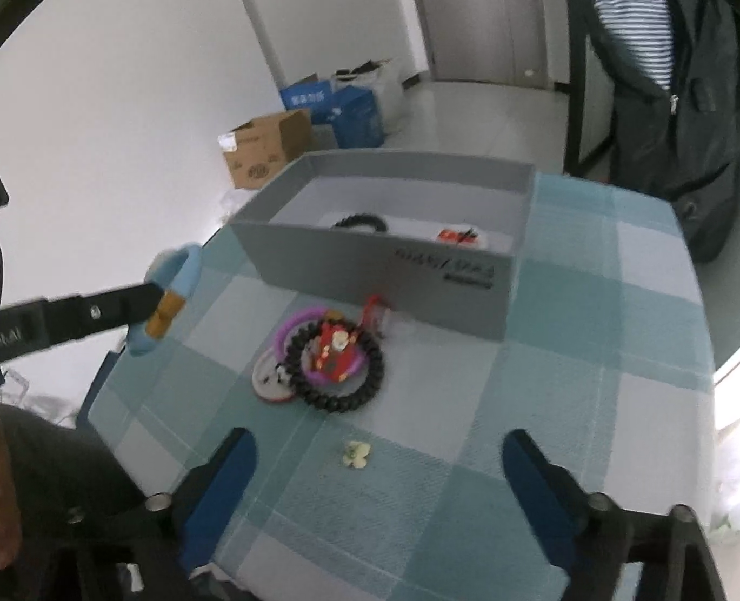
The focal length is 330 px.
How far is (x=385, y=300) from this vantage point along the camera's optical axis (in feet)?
0.635

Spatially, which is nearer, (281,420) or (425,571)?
(425,571)

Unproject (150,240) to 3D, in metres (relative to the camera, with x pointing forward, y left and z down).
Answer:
(0.865, 0.681, -0.207)

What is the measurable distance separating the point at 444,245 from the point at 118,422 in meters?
0.265

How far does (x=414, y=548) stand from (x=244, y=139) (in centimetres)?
106.2

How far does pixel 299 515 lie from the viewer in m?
0.133

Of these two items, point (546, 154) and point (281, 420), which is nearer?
point (281, 420)

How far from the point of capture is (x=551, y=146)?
3.713 feet

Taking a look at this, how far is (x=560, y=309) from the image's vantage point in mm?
176

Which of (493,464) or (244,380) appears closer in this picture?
(493,464)

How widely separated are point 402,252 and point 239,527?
163 mm

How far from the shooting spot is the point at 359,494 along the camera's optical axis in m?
0.135

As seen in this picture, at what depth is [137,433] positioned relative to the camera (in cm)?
18.5

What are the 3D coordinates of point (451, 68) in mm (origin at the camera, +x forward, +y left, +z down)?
(1915, -550, -1685)

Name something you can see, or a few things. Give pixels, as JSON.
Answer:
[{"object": "black bead bracelet", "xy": [342, 367]}]

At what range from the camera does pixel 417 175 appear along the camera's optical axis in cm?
22.9

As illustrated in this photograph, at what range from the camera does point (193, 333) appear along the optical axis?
0.778ft

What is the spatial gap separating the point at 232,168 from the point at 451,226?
989 millimetres
